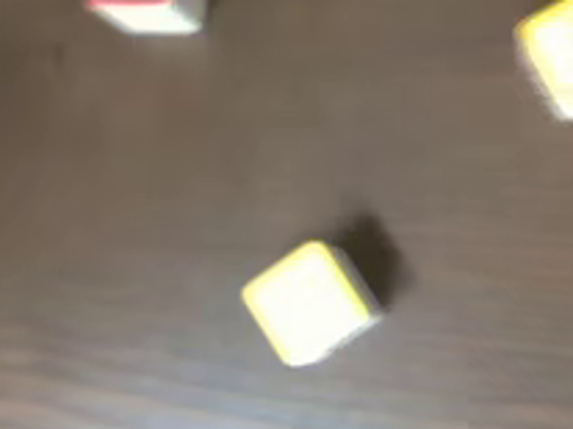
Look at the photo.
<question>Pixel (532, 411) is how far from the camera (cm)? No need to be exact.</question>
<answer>about 29 centimeters</answer>
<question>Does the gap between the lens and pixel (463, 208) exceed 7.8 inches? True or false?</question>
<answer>true</answer>
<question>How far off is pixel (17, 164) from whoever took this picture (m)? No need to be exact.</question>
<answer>about 0.36 meters</answer>
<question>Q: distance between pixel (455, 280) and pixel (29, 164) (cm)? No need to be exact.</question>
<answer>about 17 centimeters</answer>
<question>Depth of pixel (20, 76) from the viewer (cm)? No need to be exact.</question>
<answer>about 37 centimeters</answer>
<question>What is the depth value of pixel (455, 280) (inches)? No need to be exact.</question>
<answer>about 12 inches</answer>
